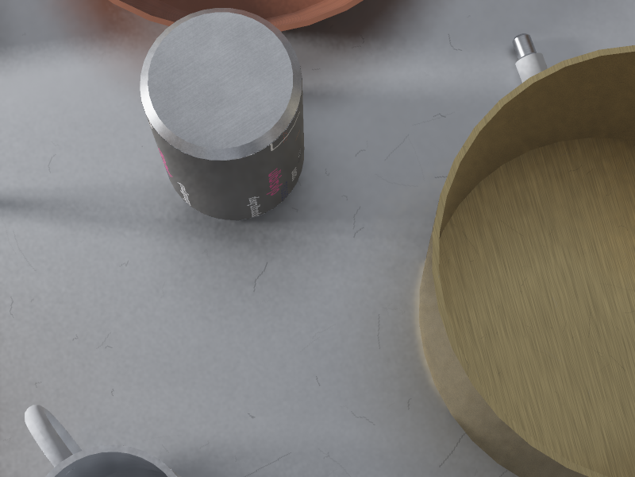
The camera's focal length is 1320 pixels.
- Between the mug @ (x=88, y=459) and the can @ (x=226, y=111), how far is it? (in inches)
= 6.5
- Which has the lower depth value, the mug @ (x=88, y=459) or the point at (x=240, y=269)?
= mug @ (x=88, y=459)
- how far between the point at (x=514, y=440) and the point at (x=153, y=160)
(in inches)
= 10.0
- How far does the can @ (x=226, y=111) lie from the point of view of this shot? (in inches)
= 23.3
- Please determine how far apart the point at (x=504, y=156) and the point at (x=224, y=94) are. (in inches)
= 6.5
